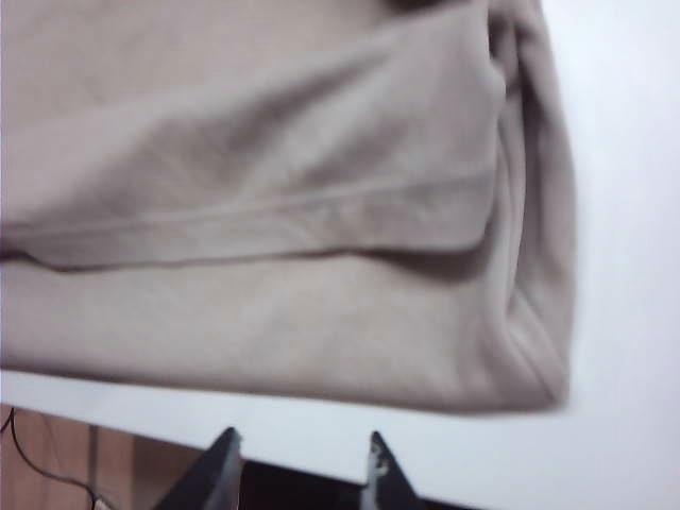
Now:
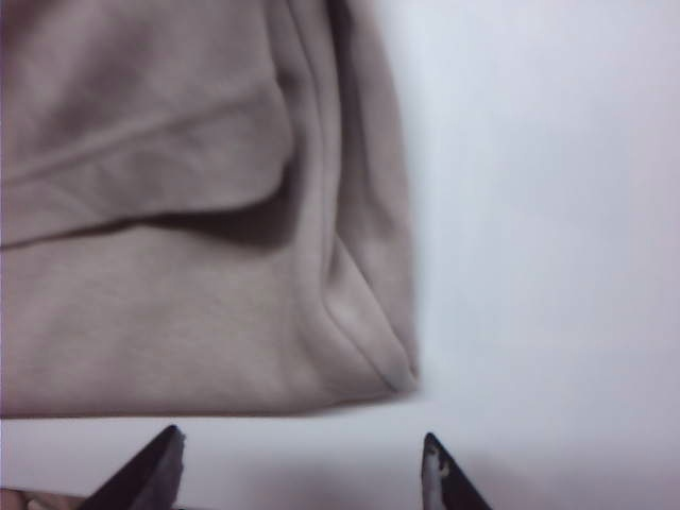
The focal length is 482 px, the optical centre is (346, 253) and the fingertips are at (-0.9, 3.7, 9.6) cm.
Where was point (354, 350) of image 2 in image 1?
[527, 365]
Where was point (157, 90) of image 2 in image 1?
[401, 165]
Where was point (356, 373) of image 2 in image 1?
[527, 383]
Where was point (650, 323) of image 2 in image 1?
out of view
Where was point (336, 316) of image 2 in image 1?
[514, 337]
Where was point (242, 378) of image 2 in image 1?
[426, 377]
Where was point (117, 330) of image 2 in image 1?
[322, 331]
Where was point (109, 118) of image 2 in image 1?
[354, 178]
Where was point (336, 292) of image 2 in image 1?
[513, 319]
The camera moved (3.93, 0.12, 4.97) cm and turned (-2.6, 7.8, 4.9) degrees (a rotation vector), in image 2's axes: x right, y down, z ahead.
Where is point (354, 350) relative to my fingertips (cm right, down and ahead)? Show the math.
Same point in image 1: (527, 365)
Lens distortion: small
Corrected for the turn = (527, 365) rotated by (2.6, -7.8, -4.9) degrees = (462, 326)
Disparity in x = 462 − 354 = 108 px
Pixels from centre = 462 − 346 = 116 px
Depth = (focal length × move right − pixels from centre × move ahead) / disparity = (482 × 3.93 − 116 × 4.97) / 108 = (1894.26 − 576.52) / 108 = 1317.74 / 108 = 12.2 cm
Right of the camera = (x − centre x) × depth / focal length = (354 − 346) × 12.2 / 482 = 0.2 cm
Down from the camera = (y − centre y) × depth / focal length = (350 − 253) × 12.2 / 482 = 2.5 cm
From the fingertips = (right, down, depth) − fingertips = (0.2, 2.5, 12.2) − (-0.9, 3.7, 9.6) = (1.1, -1.2, 2.6) cm
Between the fingers? no
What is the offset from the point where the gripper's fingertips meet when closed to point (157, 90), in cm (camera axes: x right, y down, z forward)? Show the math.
Same point in image 1: (401, 165)
Lens distortion: small
Corrected for the turn = (401, 165) rotated by (2.6, -7.8, -4.9) degrees = (327, 141)
Disparity in x = 327 − 157 = 170 px
Pixels from centre = 327 − 346 = -19 px
Depth = (focal length × move right − pixels from centre × move ahead) / disparity = (482 × 3.93 − (-19) × 4.97) / 170 = (1894.26 − (-94.43)) / 170 = 1988.69 / 170 = 11.7 cm
Right of the camera = (x − centre x) × depth / focal length = (157 − 346) × 11.7 / 482 = -4.6 cm
Down from the camera = (y − centre y) × depth / focal length = (90 − 253) × 11.7 / 482 = -4.0 cm
From the fingertips = (right, down, depth) − fingertips = (-4.6, -4.0, 11.7) − (-0.9, 3.7, 9.6) = (-3.7, -7.7, 2.1) cm
Between the fingers? no
